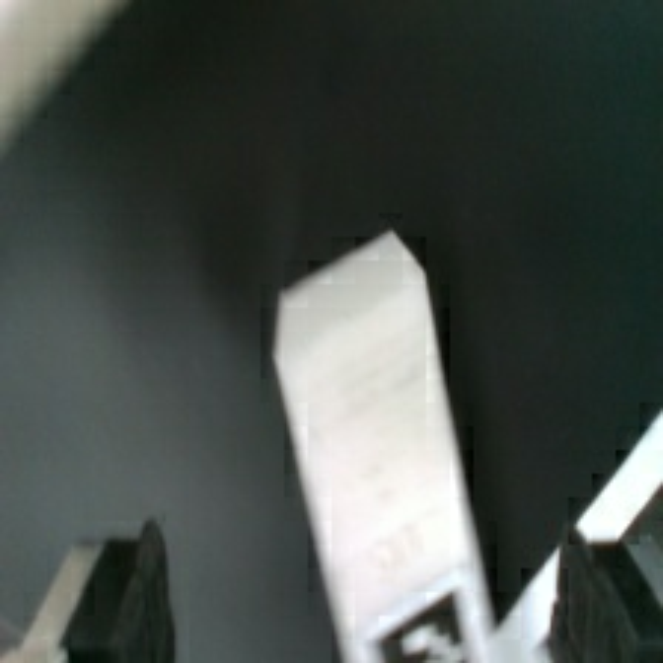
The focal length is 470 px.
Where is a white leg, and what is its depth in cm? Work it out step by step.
Position in the image: (380, 445)
Opposite edges: (300, 473), (456, 442)
Apparent size = sqrt((456 - 300)^2 + (473 - 442)^2) = 159 px
Real size ≈ 3.3 cm
Depth = focal length * real size / apparent size = 470 * 3.3 / 159 = 9.8 cm
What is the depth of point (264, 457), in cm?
12.8
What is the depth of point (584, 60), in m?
0.12
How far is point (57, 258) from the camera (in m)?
0.12
